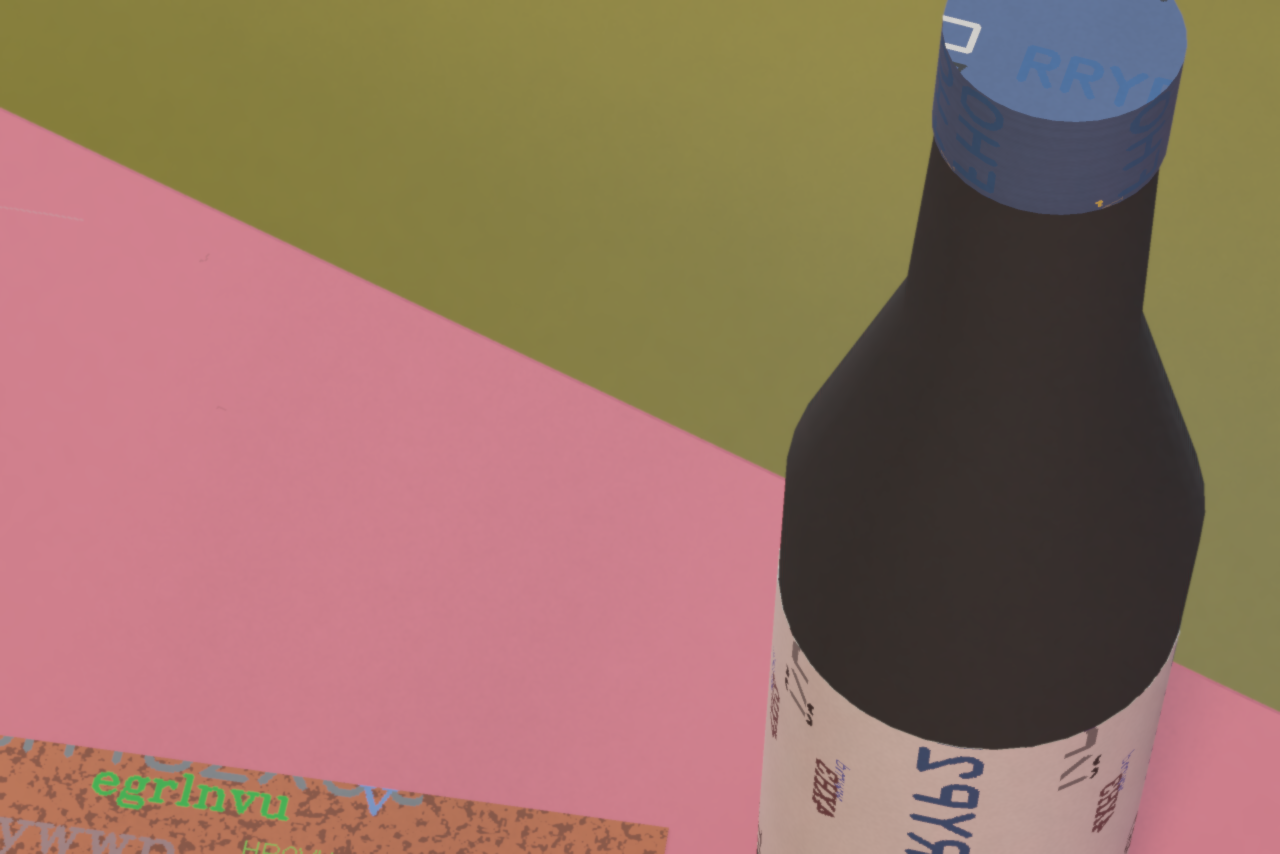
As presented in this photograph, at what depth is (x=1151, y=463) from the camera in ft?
1.631

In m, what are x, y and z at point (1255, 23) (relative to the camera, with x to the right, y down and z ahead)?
(0.277, -0.182, 1.643)

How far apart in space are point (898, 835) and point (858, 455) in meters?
0.072

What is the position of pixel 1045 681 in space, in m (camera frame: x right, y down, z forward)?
(0.056, 0.035, 0.508)

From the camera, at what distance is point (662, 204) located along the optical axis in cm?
157.1

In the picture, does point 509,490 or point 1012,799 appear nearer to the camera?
point 1012,799

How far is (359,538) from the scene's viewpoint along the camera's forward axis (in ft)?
2.244

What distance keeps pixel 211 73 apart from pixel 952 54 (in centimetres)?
119.6

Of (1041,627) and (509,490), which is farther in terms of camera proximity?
(509,490)

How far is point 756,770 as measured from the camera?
25.75 inches

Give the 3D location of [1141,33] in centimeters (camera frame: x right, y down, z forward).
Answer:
(6.2, -4.8, 44.8)

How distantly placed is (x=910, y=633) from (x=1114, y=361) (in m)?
0.050

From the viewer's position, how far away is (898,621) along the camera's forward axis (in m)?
0.504

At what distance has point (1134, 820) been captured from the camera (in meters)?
0.573

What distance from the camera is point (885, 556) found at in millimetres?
501

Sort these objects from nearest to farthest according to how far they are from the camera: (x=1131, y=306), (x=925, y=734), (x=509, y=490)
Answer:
(x=1131, y=306)
(x=925, y=734)
(x=509, y=490)

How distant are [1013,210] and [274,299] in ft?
0.953

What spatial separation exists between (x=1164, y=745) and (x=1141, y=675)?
0.140 metres

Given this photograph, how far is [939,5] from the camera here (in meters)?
1.646

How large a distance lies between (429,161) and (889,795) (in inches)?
42.08

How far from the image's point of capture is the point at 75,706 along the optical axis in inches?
26.00

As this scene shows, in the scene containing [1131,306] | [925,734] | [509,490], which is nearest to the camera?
[1131,306]
